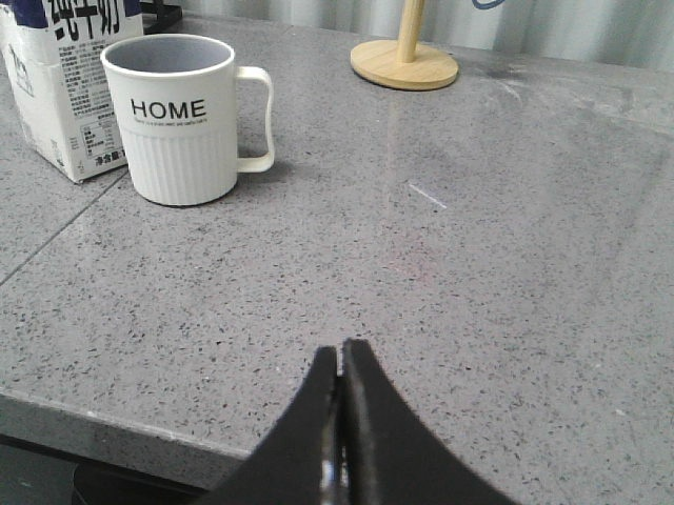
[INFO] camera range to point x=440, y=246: 35 centimeters
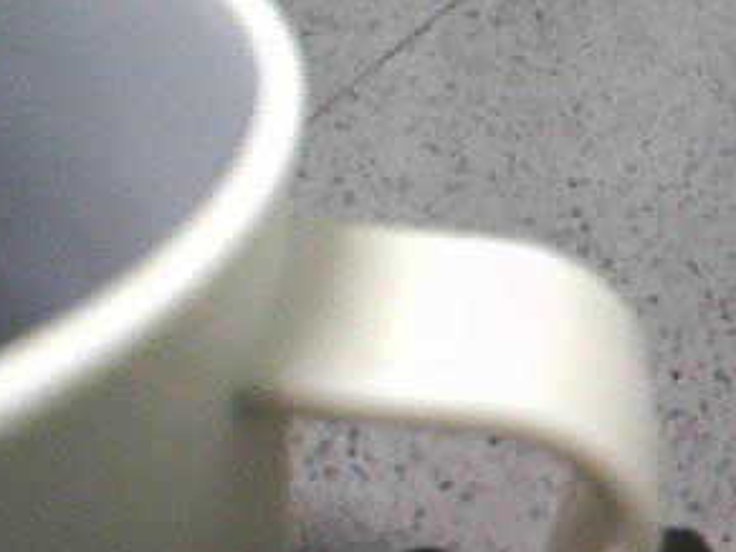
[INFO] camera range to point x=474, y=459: 18 centimeters
